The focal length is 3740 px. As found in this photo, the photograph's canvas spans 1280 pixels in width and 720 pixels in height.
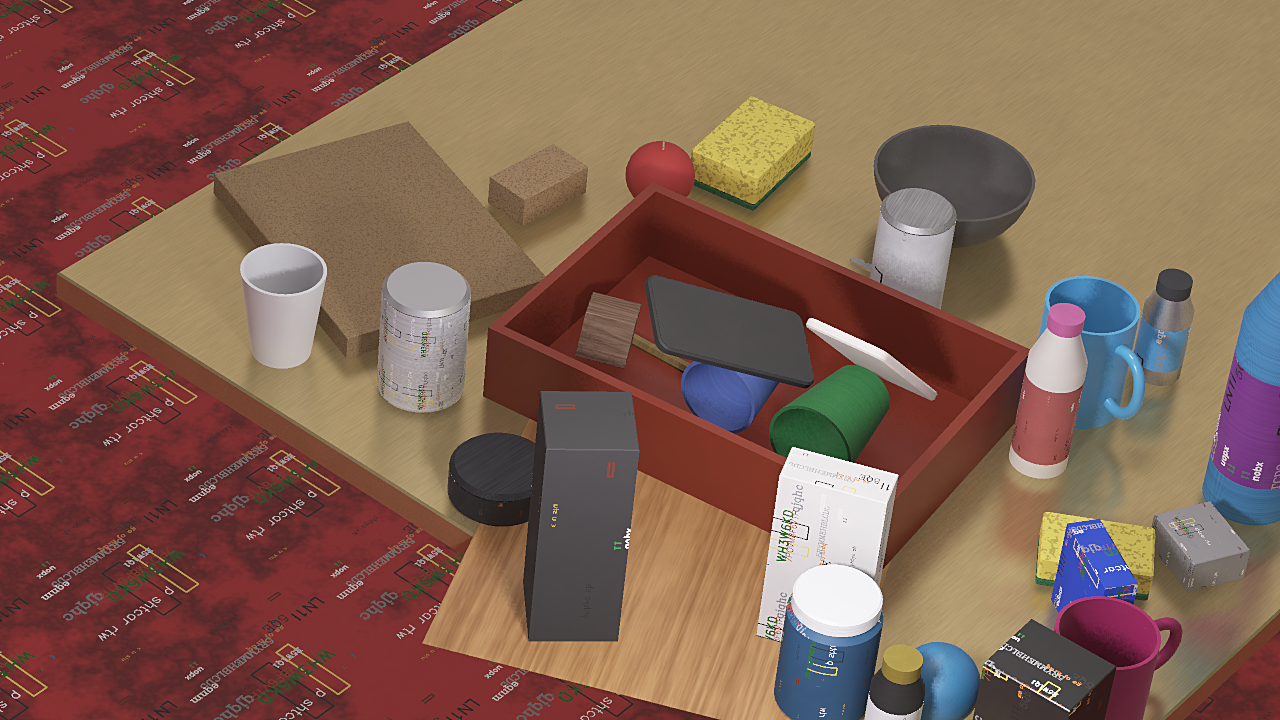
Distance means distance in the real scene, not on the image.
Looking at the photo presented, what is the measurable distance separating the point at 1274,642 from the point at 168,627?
122.3 cm

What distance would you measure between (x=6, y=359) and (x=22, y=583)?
38.5cm

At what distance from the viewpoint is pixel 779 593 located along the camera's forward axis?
115.29 inches

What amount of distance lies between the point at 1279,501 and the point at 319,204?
88.0cm

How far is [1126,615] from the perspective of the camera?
292.2cm

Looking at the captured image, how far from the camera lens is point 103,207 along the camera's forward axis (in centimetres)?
459.5

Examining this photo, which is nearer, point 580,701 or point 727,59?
point 727,59

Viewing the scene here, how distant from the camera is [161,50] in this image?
486.5 cm

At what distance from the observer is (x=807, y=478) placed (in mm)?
2856

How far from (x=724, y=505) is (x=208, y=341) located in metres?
0.473

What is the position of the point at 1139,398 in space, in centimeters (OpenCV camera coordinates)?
(42.1, 3.2, 314.7)

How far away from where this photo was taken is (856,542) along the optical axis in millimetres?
2873

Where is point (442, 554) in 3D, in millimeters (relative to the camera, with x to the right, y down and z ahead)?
(-220, 216, 4157)

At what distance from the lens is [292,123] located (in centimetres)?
476.5

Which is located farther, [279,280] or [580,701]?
[580,701]

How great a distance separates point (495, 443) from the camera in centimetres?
306.4

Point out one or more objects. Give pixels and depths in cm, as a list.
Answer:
- bottle (897, 686): 281.4 cm
- cup (282, 302): 311.3 cm

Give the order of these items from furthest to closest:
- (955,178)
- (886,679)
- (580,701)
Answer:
1. (580,701)
2. (955,178)
3. (886,679)
